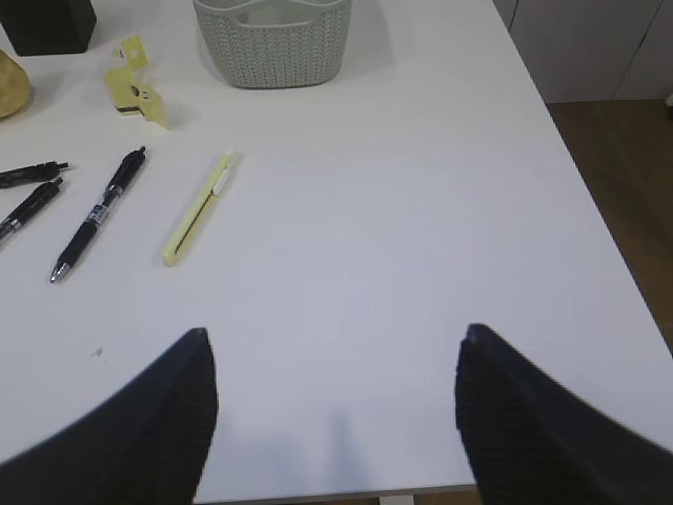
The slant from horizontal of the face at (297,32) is 80 degrees.
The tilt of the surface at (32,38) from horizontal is 90 degrees.
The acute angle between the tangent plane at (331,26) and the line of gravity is 9 degrees.
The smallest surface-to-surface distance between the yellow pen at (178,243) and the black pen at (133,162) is 2.5 inches.
